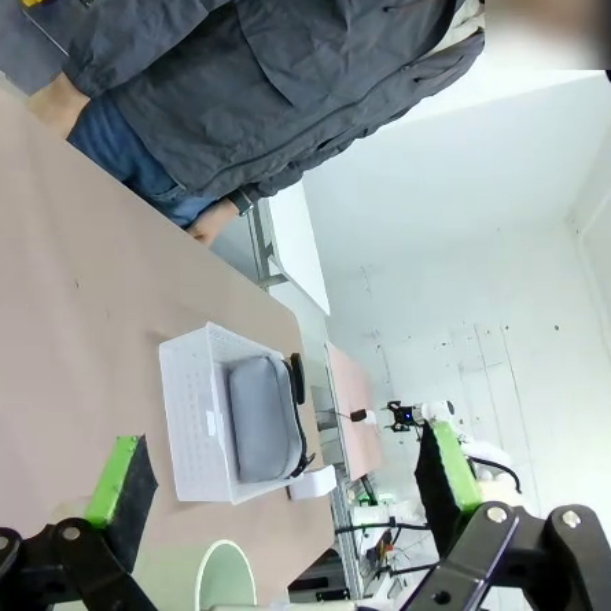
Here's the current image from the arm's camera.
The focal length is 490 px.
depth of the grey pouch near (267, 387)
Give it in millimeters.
721 millimeters
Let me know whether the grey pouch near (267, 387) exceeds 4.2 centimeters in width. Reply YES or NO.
YES
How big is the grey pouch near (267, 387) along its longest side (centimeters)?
18.6 centimeters
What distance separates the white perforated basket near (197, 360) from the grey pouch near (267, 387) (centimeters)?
18.0 centimeters
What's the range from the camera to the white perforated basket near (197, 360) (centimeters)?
57.2 centimeters
